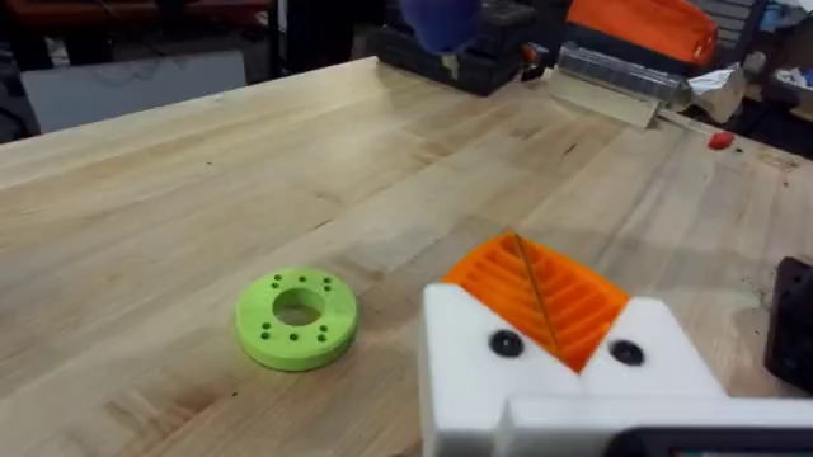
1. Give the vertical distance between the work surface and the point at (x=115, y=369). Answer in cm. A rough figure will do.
Its height is 0 cm.
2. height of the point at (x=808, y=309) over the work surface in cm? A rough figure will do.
It's 3 cm up.
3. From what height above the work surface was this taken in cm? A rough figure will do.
The camera is at 28 cm.
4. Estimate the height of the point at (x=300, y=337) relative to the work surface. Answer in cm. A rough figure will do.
Its height is 2 cm.
